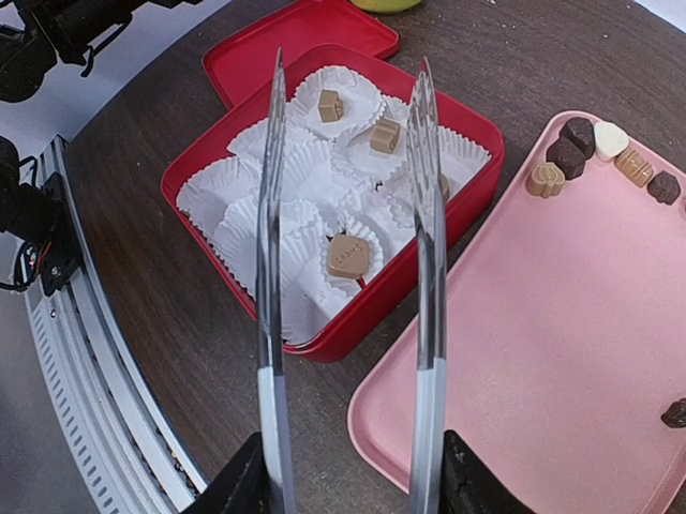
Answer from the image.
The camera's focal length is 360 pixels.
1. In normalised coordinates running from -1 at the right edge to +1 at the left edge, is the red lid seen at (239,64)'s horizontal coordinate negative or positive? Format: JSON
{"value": "positive"}
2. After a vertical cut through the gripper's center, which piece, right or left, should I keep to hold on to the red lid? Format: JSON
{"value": "left"}
